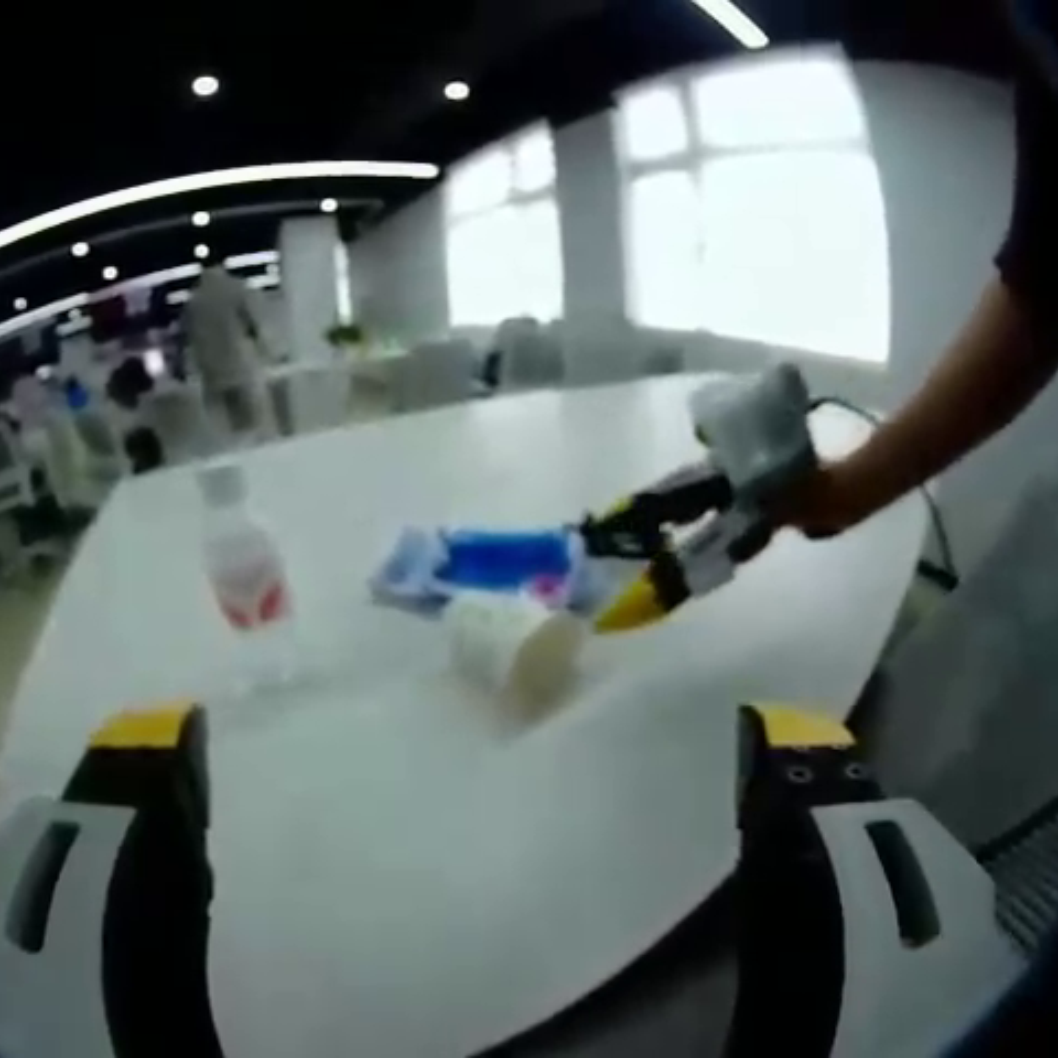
Question: Kindly provide the distance between the white paper cup at pixel [514, 644] and the bottle at pixel [243, 563].
Answer: 18.5 cm

Question: How much is the width of the white paper cup?
Answer: 9.5 cm

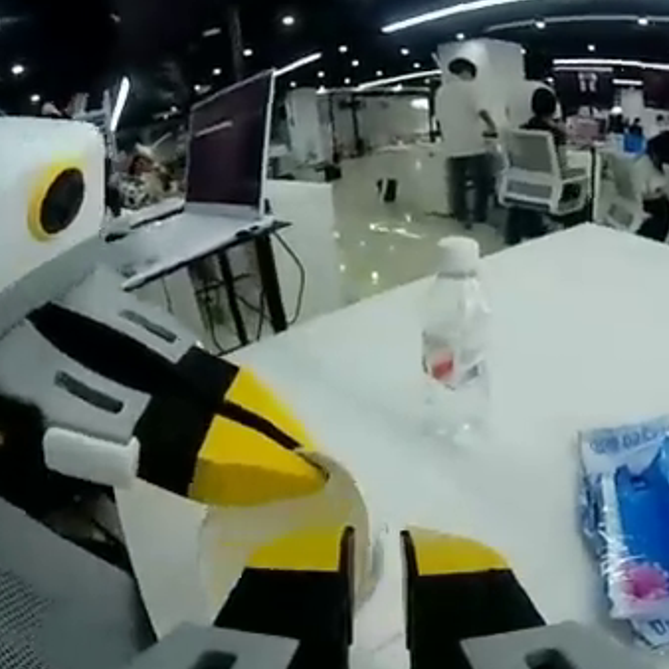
Question: How much is the width of the bottle?
Answer: 5.1 cm

